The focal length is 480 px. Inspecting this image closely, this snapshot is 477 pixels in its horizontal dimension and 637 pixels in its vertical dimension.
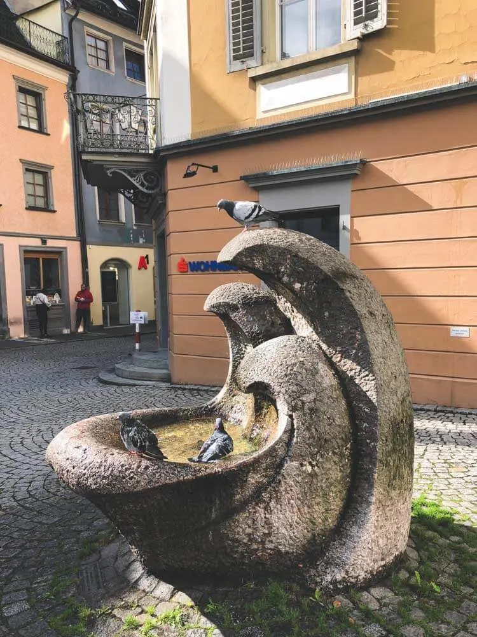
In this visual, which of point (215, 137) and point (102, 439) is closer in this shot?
point (102, 439)

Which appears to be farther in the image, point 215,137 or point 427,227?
point 215,137

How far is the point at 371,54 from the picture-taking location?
20.7 feet

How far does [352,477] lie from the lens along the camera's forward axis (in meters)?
2.31

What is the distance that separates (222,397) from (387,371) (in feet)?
4.61

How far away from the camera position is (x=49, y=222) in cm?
1720

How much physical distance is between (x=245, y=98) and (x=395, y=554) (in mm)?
6683

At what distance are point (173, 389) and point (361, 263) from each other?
358 centimetres

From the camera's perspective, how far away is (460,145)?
5.87m

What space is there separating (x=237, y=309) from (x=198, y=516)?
1.38 meters

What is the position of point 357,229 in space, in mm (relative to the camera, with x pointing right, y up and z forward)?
(1661, 1236, 6641)

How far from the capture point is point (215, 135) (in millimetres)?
7371

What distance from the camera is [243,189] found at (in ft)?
24.5

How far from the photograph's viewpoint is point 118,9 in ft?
63.6

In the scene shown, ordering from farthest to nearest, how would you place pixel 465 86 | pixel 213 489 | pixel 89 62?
1. pixel 89 62
2. pixel 465 86
3. pixel 213 489

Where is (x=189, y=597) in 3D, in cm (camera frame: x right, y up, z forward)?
(-24, -138, 237)

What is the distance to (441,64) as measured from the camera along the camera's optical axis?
5.89m

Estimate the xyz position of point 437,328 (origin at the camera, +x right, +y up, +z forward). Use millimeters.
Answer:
(2576, -128, 6180)

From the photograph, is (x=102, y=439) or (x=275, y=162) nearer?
(x=102, y=439)

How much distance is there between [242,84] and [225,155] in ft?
3.49

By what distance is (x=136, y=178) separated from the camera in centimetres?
867

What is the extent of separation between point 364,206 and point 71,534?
5337 millimetres

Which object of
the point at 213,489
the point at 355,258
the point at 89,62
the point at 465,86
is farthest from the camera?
the point at 89,62
